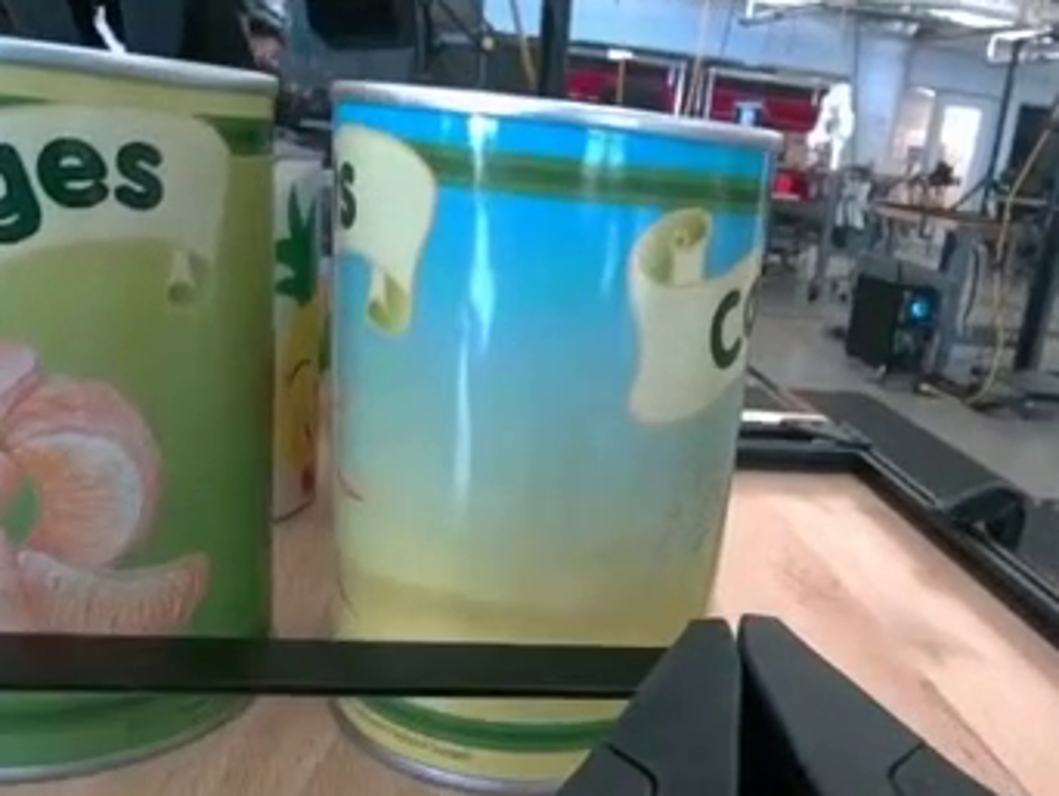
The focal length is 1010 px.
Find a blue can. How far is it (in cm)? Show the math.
Position in the image: (537, 398)
Edge pixels: (333, 360), (744, 370)
Span in the image = √((744 − 333)² + (370 − 360)²) = 411 px
Physical span ≈ 7.1 cm
Depth = focal length × physical span / span in the image = 1010 × 7.1 / 411 = 17.4 cm
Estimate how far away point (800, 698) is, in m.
0.083
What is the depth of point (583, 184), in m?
0.147
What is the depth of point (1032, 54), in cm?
519.8
